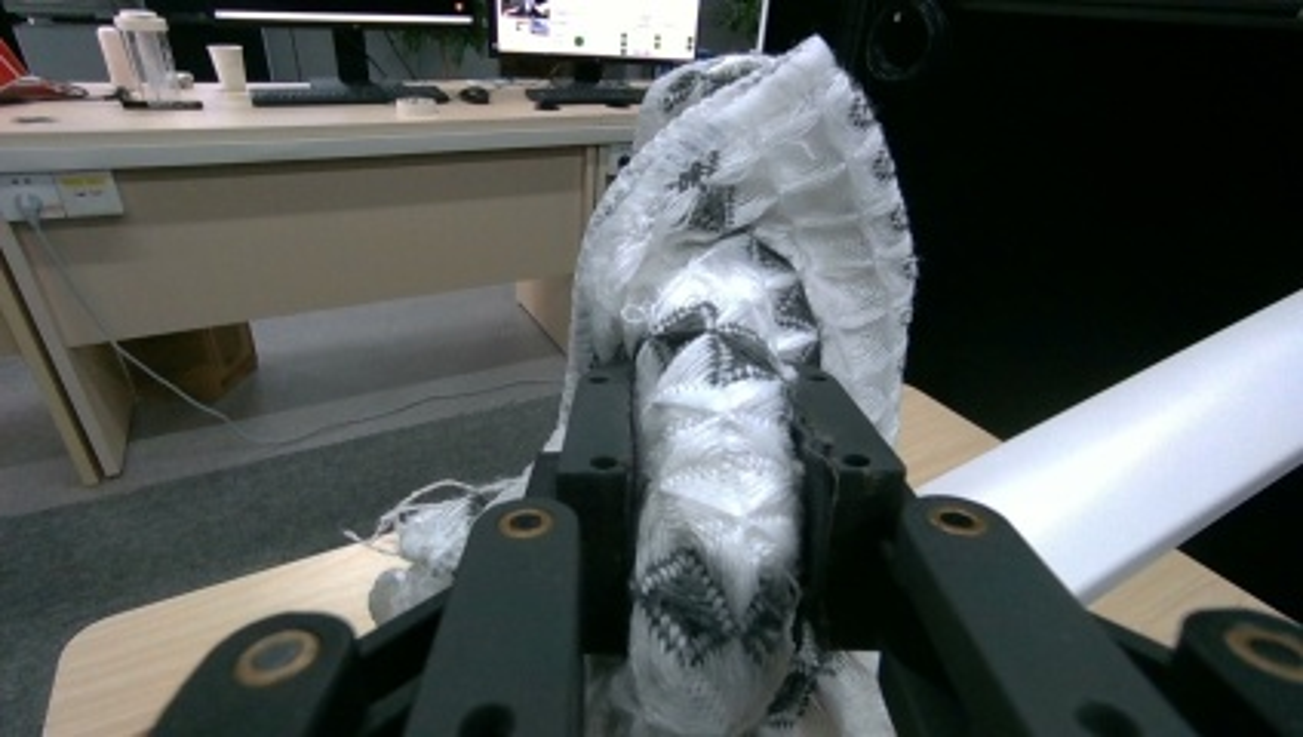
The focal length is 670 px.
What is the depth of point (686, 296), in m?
0.105
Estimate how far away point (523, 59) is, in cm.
184.8
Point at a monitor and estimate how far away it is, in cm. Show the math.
Pixel: (585, 32)
Opposite edges: (490, 41), (696, 41)
Apparent span = 696 - 490 = 206 px
Physical span ≈ 58.7 cm
Depth = focal length * physical span / apparent span = 670 * 58.7 / 206 = 190.9 cm
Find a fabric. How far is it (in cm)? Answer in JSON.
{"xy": [745, 271], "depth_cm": 11.3}
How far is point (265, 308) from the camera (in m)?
1.477
